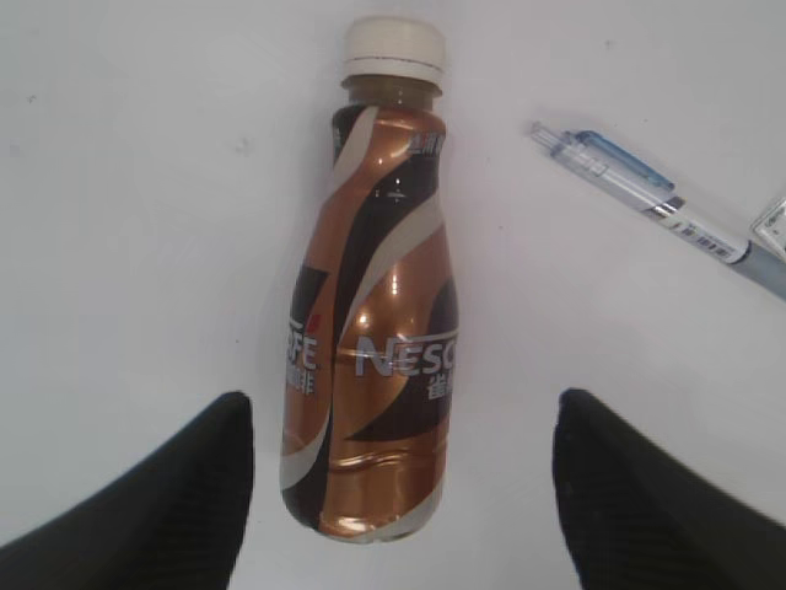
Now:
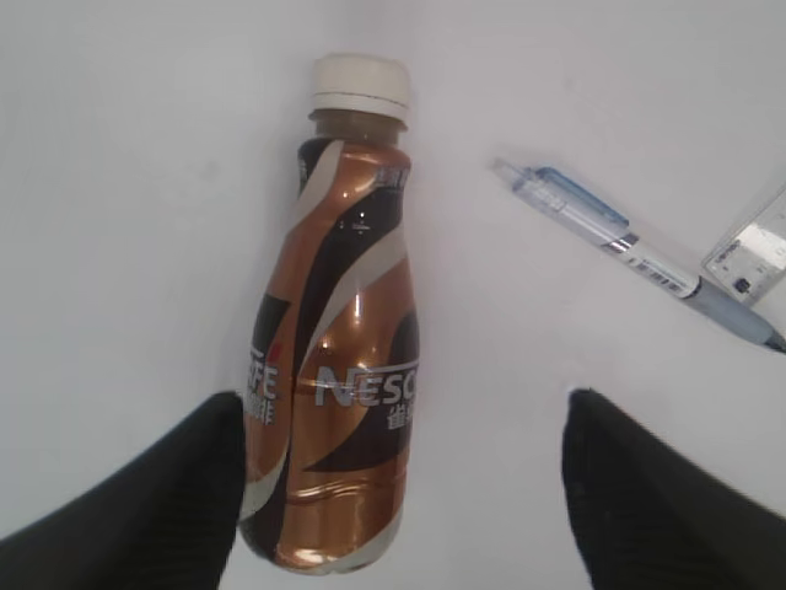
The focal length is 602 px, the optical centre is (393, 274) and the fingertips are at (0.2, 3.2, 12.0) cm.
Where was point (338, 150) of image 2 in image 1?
[372, 116]
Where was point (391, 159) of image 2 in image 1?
[426, 124]
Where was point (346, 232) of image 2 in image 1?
[381, 200]
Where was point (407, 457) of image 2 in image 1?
[447, 429]
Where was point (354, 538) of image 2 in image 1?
[395, 508]
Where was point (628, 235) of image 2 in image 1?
[673, 199]
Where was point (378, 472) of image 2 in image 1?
[419, 442]
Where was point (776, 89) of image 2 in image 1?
out of view
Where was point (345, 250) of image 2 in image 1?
[382, 218]
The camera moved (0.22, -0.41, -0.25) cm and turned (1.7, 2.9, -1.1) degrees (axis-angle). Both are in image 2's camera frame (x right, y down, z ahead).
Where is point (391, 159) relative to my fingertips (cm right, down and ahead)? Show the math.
In image 1: (426, 124)
Lens distortion: small, but the point shifts too little to triangulate reliably
Estimated depth ≈ 19.1 cm
Right of the camera = (x - centre x) * depth / focal length = (391 - 393) * 19.1 / 602 = -0.1 cm
Down from the camera = (y - centre y) * depth / focal length = (159 - 274) * 19.1 / 602 = -3.6 cm
From the fingertips = (right, down, depth) - fingertips = (-0.1, -3.6, 19.1) - (0.2, 3.2, 12.0) = (-0.3, -6.8, 7.1) cm
Would closing now pinch that exact spot? no
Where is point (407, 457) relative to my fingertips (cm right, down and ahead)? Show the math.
In image 1: (447, 429)
Lens distortion: small
Without the rotation = (447, 429) rotated by (-1.7, -2.9, 1.1) degrees = (414, 448)
Parallax in y = 448 - 457 = -9 px, too small to triangulate
Estimated depth ≈ 20.7 cm
Right of the camera = (x - centre x) * depth / focal length = (407 - 393) * 20.7 / 602 = 0.5 cm
Down from the camera = (y - centre y) * depth / focal length = (457 - 274) * 20.7 / 602 = 6.3 cm
From the fingertips = (right, down, depth) - fingertips = (0.5, 6.3, 20.7) - (0.2, 3.2, 12.0) = (0.3, 3.1, 8.7) cm
Would closing now pinch that exact spot? no
